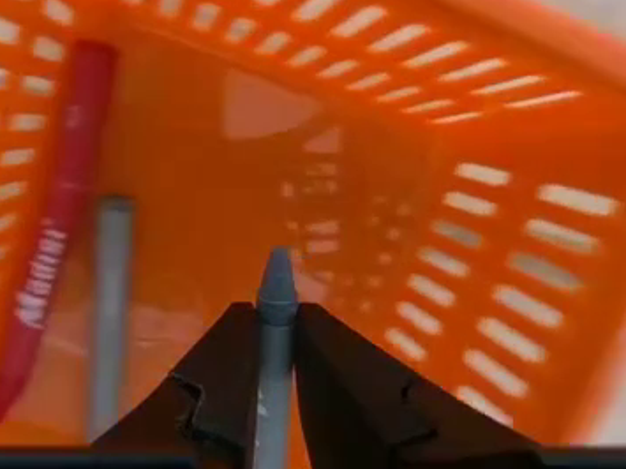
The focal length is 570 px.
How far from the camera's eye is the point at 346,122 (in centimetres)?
13.5

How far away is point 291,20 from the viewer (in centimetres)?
9.8

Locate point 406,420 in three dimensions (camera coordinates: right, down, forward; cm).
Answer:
(1.0, 2.1, 6.7)

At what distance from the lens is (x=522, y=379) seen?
0.118 metres

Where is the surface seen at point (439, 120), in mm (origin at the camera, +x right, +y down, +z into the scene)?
(28, -26, 133)

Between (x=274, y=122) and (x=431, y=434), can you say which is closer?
(x=431, y=434)

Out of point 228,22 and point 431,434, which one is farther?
point 228,22

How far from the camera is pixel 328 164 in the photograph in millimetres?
137

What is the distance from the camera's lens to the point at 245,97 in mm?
128

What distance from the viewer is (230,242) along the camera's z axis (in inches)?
5.31

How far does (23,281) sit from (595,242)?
11.6cm

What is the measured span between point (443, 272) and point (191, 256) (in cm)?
5.9

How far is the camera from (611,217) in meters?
0.109

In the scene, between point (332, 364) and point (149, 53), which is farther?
point (149, 53)

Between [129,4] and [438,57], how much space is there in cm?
6.1

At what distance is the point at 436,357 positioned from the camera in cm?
13.8

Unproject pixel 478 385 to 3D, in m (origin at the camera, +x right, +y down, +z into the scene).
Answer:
(0.034, 0.032, 0.127)

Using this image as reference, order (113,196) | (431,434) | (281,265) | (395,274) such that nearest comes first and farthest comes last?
(431,434), (281,265), (113,196), (395,274)

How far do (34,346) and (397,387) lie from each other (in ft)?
0.295

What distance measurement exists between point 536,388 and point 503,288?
21 millimetres

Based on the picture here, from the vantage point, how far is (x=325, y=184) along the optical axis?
13.8 centimetres

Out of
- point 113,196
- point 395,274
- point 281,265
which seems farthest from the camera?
point 395,274
